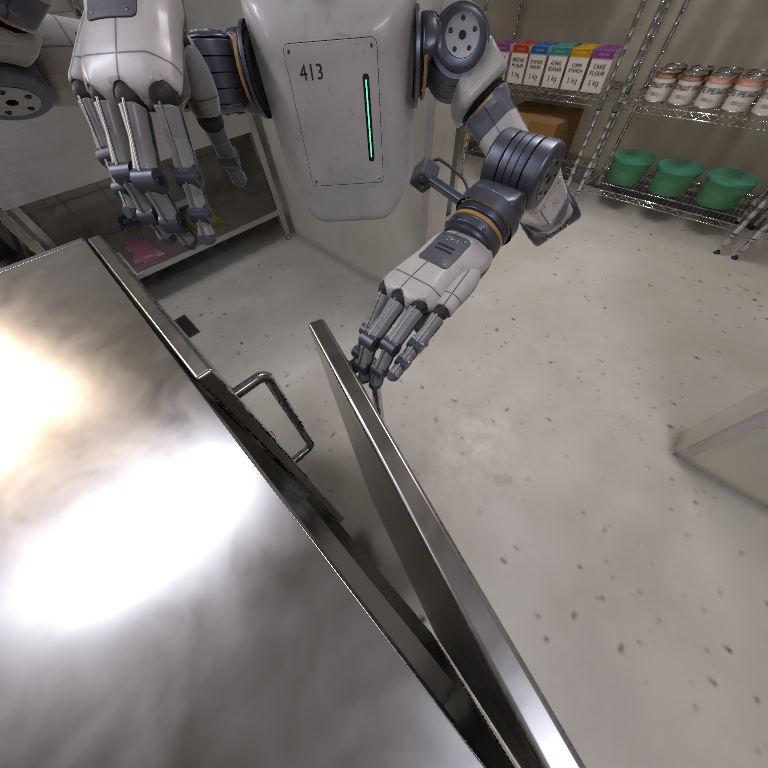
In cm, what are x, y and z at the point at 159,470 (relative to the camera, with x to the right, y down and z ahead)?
(-16.5, 6.4, 21.3)

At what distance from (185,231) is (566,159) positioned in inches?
119.23

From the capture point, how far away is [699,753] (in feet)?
2.18

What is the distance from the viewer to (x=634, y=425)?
1121 millimetres

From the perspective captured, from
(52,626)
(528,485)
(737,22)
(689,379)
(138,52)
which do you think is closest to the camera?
(52,626)

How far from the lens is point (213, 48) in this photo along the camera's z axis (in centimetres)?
41.3

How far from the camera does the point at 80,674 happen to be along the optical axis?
15.2 centimetres

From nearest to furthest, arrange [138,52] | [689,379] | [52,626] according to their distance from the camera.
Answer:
1. [52,626]
2. [138,52]
3. [689,379]

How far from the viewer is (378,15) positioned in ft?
1.28

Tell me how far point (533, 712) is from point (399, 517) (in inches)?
5.51

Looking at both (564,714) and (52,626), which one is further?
(564,714)

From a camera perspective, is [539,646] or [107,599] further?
[539,646]

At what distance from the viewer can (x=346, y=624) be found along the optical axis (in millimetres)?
158

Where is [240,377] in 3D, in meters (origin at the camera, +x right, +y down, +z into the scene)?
(-0.672, -0.030, 1.357)

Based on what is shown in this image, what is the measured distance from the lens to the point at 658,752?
66.7 centimetres

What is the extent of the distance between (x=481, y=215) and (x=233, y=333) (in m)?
1.54

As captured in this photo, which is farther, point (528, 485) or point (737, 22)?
point (737, 22)

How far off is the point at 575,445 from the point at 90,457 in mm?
1293

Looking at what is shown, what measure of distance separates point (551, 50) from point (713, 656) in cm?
287.5

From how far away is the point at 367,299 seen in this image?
162.6 centimetres

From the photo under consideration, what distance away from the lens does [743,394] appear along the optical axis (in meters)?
1.17

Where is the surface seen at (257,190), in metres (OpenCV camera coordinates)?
(-0.908, -1.389, 2.081)

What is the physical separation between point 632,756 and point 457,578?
3.404ft
